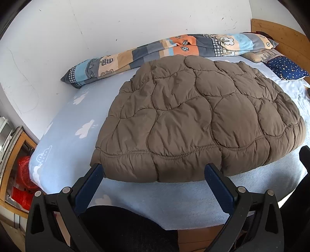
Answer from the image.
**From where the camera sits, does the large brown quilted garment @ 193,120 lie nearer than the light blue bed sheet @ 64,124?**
yes

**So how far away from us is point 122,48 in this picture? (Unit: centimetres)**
That's 96.0 cm.

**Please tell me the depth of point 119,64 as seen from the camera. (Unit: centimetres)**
Looks like 69.4 cm.

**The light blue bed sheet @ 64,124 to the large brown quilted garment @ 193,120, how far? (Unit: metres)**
0.610 m

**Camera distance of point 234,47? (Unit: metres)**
Roughly 0.498 m from the viewpoint.

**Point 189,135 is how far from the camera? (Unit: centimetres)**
The camera is 16.5 cm from point 189,135.

